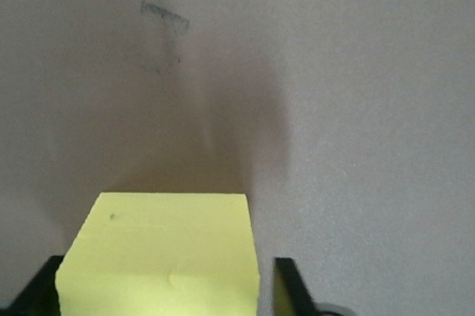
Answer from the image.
whats the distance to the yellow block from the gripper fingers

5.5 cm

